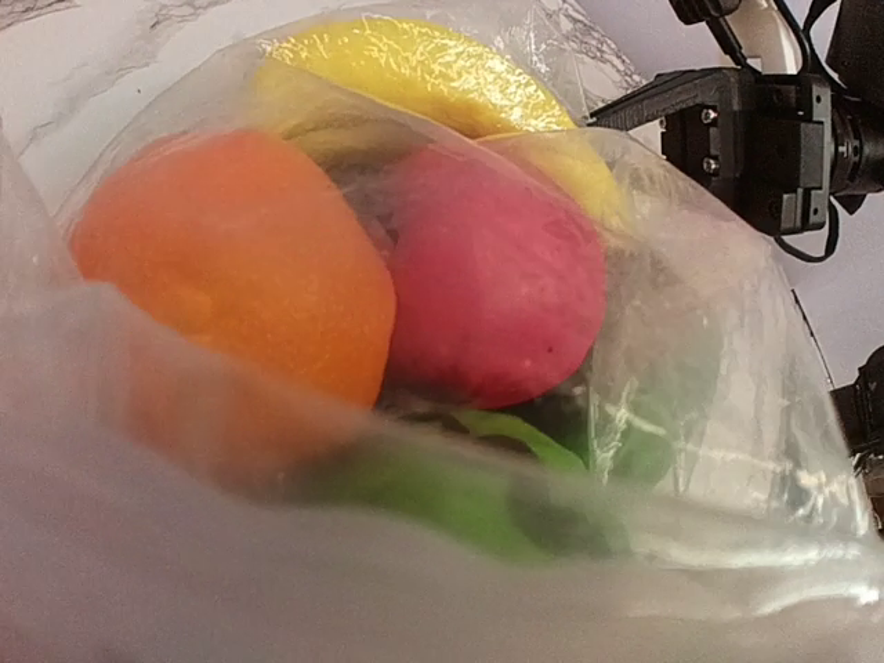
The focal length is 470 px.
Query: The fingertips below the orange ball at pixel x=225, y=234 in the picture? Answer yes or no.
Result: Yes
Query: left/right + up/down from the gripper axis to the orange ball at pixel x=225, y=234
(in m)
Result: Left by 0.038 m / up by 0.074 m
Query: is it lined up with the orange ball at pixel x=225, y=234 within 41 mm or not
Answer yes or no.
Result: No
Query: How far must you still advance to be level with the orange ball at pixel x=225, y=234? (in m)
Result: 0.009 m
